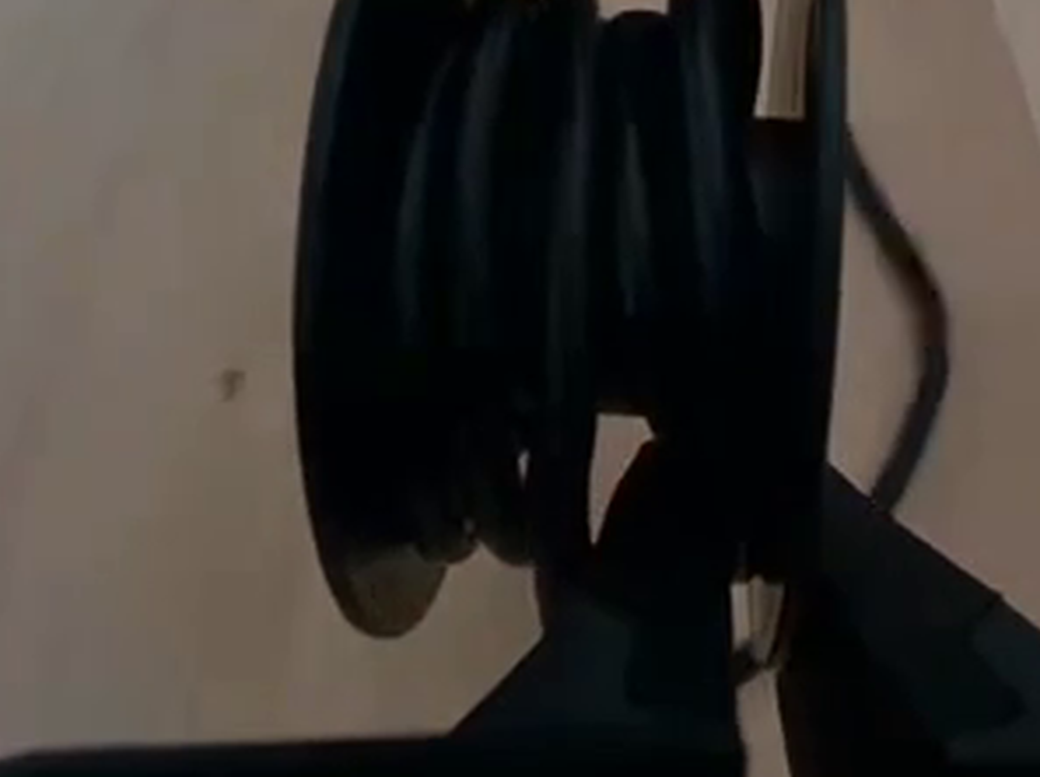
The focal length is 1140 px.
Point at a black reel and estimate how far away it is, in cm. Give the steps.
Position in the image: (569, 246)
Edges: (300, 242), (839, 262)
Apparent size = √((839 − 300)² + (262 − 242)²) = 539 px
True size ≈ 4.2 cm
Depth = focal length × true size ÷ apparent size = 1140 × 4.2 ÷ 539 = 8.9 cm
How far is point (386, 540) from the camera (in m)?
0.096
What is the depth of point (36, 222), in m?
0.200
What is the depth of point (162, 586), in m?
0.161
